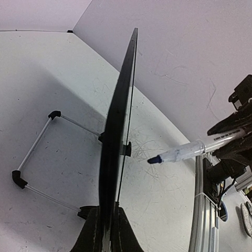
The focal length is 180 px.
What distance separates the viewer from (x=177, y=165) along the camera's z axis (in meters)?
0.495

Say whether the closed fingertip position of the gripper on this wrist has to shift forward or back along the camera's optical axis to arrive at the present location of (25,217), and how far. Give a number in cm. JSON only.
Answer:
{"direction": "forward", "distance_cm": 7.6}

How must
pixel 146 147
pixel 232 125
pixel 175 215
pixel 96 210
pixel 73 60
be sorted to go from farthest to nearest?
pixel 73 60 > pixel 146 147 > pixel 175 215 > pixel 232 125 > pixel 96 210

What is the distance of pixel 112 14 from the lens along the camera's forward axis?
24.70 inches

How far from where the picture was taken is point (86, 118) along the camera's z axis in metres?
0.369

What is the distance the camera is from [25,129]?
0.252 meters

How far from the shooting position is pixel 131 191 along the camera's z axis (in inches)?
12.42

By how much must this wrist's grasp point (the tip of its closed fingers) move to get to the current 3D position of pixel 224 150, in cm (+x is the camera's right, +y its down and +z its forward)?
(7.4, -3.4, 1.1)

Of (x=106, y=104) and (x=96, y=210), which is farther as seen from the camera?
(x=106, y=104)

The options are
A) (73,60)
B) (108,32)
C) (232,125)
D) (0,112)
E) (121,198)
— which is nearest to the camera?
(232,125)

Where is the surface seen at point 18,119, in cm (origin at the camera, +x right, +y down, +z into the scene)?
(-17.3, -1.1, 25.3)

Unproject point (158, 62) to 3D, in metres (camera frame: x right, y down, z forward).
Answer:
(0.127, -0.241, 0.652)

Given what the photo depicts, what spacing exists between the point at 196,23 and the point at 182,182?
1.789 feet

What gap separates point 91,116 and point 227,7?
62.1cm

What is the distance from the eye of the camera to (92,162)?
301 mm

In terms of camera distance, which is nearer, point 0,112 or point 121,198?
point 0,112

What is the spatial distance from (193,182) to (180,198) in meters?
0.117

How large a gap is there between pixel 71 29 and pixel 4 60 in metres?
0.474

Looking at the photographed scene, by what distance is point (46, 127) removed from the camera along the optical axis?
28.2 centimetres

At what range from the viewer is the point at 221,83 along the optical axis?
601 millimetres

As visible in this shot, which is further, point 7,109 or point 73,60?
point 73,60

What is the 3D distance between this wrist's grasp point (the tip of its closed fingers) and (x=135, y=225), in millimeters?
210

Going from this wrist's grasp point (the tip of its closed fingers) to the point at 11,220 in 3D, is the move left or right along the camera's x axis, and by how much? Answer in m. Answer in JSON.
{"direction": "left", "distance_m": 0.120}

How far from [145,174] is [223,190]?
33.9cm

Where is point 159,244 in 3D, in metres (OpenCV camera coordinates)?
(0.066, 0.212, 0.271)

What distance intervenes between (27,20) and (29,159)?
487 mm

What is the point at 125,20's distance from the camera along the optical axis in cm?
62.7
